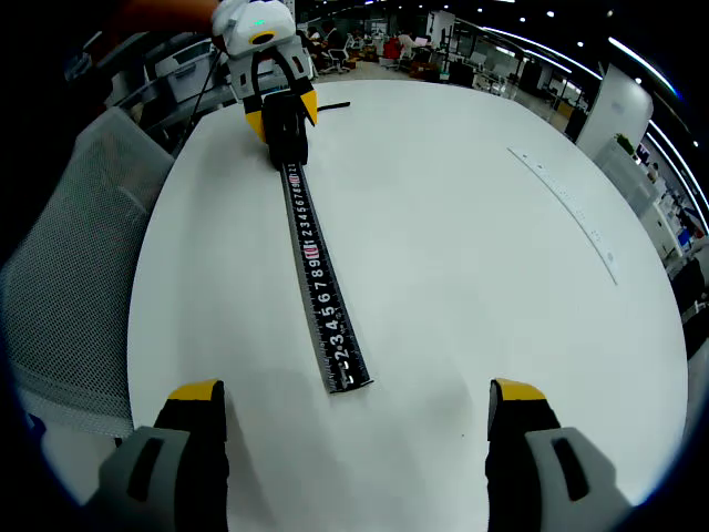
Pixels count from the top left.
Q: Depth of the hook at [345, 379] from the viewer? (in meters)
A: The depth is 0.12 m.
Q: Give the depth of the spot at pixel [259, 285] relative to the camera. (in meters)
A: 0.17 m or so.
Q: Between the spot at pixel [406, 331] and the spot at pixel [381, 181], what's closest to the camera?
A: Pretty sure it's the spot at pixel [406, 331].
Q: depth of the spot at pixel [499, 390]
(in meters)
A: The depth is 0.08 m.
